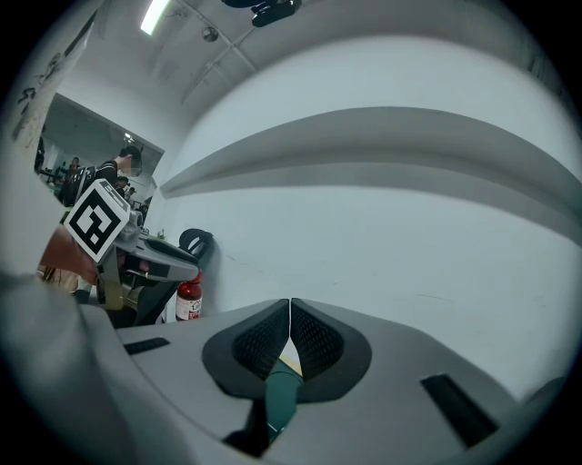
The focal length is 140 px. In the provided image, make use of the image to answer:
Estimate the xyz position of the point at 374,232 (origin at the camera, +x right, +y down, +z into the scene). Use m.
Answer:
(0.226, 0.003, 0.342)

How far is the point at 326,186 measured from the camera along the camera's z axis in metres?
0.444

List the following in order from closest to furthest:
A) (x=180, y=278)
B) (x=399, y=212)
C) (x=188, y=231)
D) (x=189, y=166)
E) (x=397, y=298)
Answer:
(x=180, y=278) → (x=397, y=298) → (x=399, y=212) → (x=188, y=231) → (x=189, y=166)

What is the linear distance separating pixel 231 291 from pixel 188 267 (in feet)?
1.433

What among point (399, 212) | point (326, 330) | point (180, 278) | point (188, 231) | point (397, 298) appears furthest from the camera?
point (188, 231)

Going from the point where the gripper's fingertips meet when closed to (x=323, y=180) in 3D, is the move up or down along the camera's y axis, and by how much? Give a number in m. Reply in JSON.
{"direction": "up", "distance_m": 0.230}

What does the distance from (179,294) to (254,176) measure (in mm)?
601

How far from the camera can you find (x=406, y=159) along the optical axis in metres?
0.327

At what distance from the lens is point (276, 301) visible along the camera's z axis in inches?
3.93

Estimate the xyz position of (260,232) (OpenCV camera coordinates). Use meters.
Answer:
(-0.122, 0.004, 0.534)

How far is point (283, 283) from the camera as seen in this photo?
43.4cm

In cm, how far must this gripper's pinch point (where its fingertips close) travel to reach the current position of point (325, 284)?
30.1

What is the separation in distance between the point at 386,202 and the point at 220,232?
72.7cm

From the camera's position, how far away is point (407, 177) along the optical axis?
0.320 m

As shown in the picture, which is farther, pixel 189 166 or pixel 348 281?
pixel 189 166

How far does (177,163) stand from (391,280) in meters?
2.067

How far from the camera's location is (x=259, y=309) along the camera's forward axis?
89 millimetres

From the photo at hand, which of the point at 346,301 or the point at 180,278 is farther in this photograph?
the point at 346,301

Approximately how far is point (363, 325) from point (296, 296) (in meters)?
0.372

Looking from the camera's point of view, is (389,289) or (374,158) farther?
(374,158)

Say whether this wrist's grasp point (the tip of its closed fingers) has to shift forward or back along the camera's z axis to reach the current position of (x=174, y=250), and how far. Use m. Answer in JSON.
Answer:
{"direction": "forward", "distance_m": 0.093}

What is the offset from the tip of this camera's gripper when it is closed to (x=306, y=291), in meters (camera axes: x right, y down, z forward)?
(0.050, 0.128, 0.285)

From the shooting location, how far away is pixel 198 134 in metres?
1.087

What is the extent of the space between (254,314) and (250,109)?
33.95 inches

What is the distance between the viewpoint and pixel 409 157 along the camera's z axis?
1.058 feet

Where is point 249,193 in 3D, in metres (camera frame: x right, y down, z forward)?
(-0.199, -0.177, 0.625)

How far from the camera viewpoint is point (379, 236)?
0.332 m
